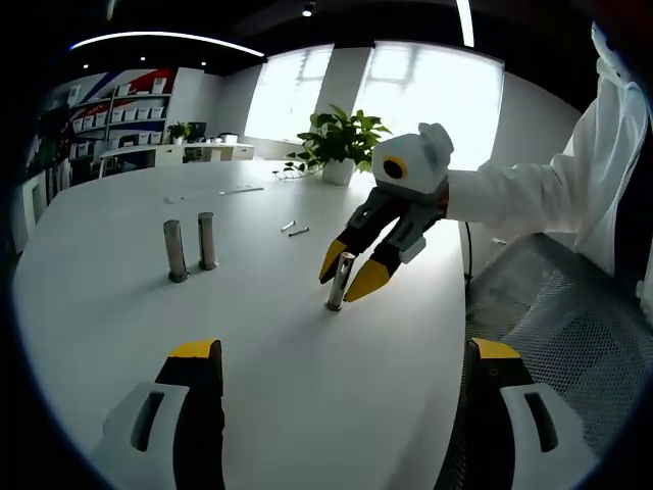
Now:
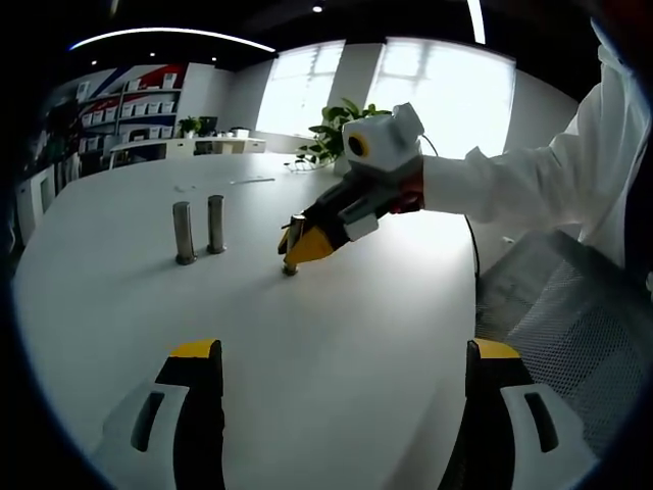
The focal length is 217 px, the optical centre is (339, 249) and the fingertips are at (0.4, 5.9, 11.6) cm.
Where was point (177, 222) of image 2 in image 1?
[168, 240]
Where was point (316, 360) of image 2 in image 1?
[313, 372]
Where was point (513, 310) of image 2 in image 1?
[504, 310]
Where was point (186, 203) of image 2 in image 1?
[176, 222]
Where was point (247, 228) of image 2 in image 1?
[238, 240]
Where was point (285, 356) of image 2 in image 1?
[282, 369]
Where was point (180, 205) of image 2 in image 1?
[171, 224]
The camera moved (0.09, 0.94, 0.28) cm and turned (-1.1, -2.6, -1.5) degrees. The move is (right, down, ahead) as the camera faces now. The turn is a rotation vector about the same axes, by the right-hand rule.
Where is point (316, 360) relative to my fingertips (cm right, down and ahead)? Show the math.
Same point in image 1: (313, 372)
Lens distortion: too large to triangulate
Estimated depth ≈ 14.5 cm
Right of the camera ≈ -1.7 cm
Down from the camera ≈ 8.2 cm
From the fingertips = (right, down, depth) - fingertips = (-1.7, 8.2, 14.5) - (0.4, 5.9, 11.6) = (-2.1, 2.3, 2.9) cm
Is that point where the fingertips would close? no
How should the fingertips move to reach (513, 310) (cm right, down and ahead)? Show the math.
Same point in image 1: (504, 310)
Lens distortion: too large to triangulate
Estimated depth ≈ 22.2 cm
Right of the camera ≈ 24.4 cm
Down from the camera ≈ 8.6 cm
From the fingertips = (right, down, depth) - fingertips = (24.4, 8.6, 22.2) - (0.4, 5.9, 11.6) = (24.0, 2.7, 10.6) cm
Is that point where the fingertips would close? no
